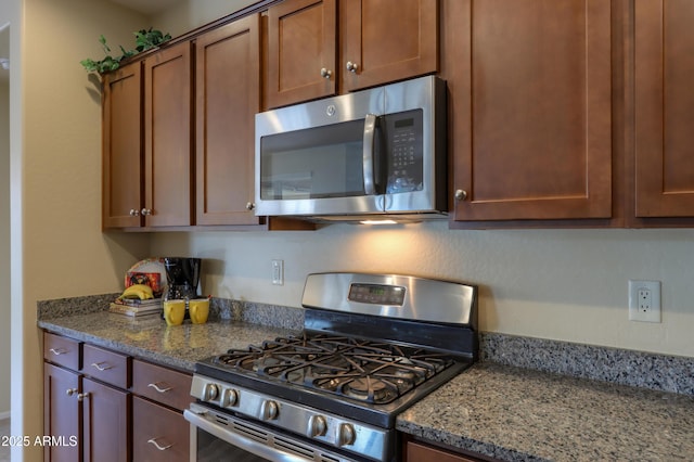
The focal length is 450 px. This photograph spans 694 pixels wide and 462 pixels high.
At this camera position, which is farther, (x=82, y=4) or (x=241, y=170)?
(x=82, y=4)

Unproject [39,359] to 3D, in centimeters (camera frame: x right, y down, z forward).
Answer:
(-158, 66, 230)

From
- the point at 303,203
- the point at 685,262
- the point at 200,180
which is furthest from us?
the point at 200,180

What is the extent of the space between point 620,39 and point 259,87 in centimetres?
125

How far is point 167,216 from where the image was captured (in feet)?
7.18

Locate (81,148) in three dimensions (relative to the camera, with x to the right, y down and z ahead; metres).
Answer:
(-1.46, -0.46, 2.47)

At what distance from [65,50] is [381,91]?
196cm

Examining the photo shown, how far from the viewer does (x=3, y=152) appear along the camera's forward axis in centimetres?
344

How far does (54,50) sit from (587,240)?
105 inches

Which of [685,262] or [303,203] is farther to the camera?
[303,203]

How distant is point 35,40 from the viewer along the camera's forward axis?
7.50 feet

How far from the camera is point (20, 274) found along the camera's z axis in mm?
2252

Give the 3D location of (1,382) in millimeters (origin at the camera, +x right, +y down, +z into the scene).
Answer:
(-2640, 1156, 3424)

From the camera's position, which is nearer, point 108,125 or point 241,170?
point 241,170

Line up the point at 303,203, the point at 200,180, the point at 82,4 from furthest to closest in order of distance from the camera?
the point at 82,4 > the point at 200,180 > the point at 303,203

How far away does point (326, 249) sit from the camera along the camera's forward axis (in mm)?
2002

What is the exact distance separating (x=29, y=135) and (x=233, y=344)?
156 centimetres

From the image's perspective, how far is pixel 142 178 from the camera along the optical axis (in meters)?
2.34

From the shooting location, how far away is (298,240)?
210 cm

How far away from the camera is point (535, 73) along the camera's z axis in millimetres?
1190

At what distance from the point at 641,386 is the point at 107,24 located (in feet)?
10.0

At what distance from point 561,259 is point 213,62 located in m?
1.63

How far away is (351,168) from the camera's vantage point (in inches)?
58.2
